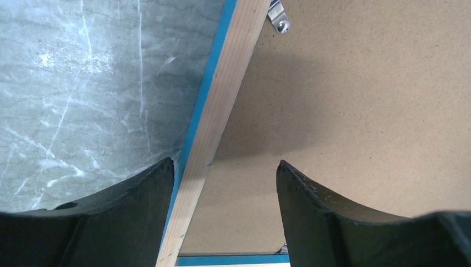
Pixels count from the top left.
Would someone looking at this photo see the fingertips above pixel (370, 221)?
Yes.
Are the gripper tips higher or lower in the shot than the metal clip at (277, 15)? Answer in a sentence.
The gripper tips are lower in the shot.
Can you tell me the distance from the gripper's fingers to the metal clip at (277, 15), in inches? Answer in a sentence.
I estimate 3 in.
